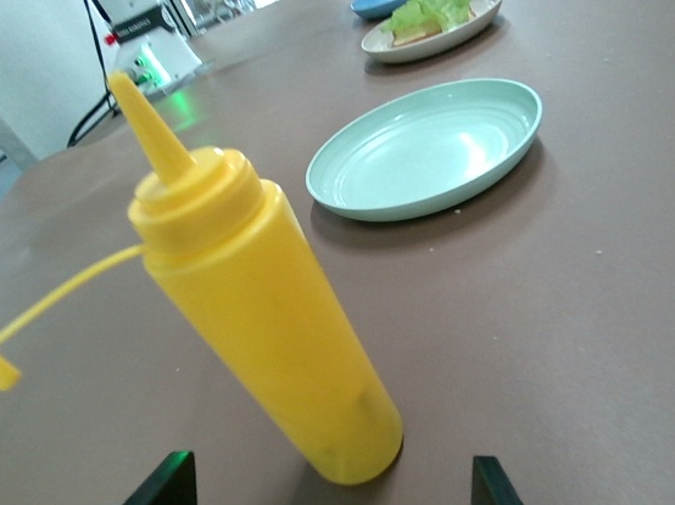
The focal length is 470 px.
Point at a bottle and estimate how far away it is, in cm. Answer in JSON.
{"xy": [229, 256], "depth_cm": 12.7}
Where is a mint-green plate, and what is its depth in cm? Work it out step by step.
Pixel: (428, 151)
Endpoints: (313, 195), (541, 107)
Size in pixels = √((541 − 313)² + (195 − 107)²) = 244 px
True size ≈ 19.0 cm
Depth = focal length × true size ÷ size in pixels = 470 × 19.0 ÷ 244 = 36.6 cm
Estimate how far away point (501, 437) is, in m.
0.205
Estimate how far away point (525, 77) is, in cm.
46.1
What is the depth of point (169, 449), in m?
0.270
